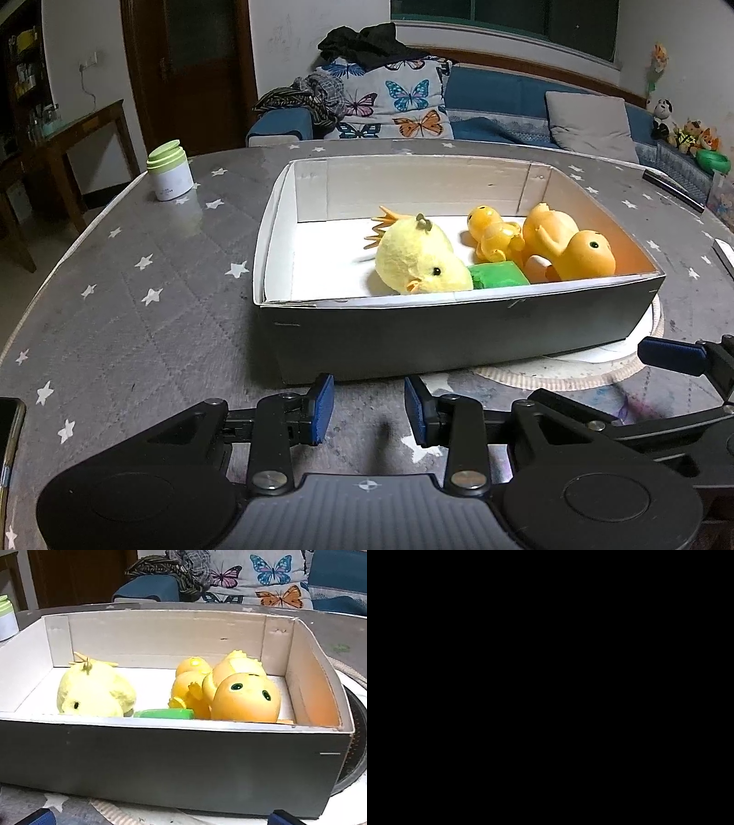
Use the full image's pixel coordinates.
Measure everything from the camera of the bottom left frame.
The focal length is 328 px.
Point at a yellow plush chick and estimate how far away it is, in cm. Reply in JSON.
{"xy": [96, 692], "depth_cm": 23.5}
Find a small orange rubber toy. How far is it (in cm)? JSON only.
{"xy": [190, 677], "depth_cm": 25.6}
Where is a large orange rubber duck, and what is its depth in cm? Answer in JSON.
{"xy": [245, 697], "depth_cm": 17.4}
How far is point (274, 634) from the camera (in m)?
0.300
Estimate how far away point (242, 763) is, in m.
0.169
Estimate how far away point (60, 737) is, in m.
0.180
